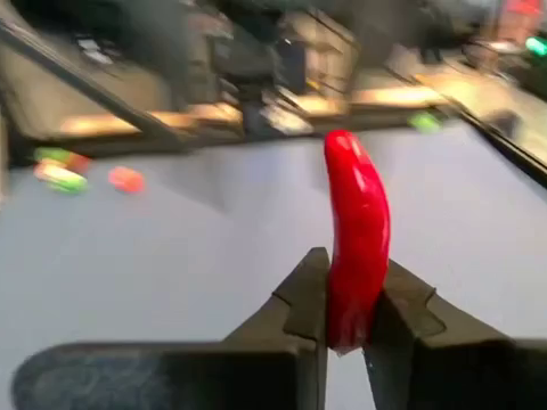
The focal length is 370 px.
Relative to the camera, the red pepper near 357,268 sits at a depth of 7.7 centimeters.
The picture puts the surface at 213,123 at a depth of 62.2 centimeters.
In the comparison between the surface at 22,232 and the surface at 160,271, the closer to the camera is the surface at 160,271.
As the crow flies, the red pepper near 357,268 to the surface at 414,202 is 40.9 centimeters.
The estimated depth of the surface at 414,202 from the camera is 45.4 centimeters.
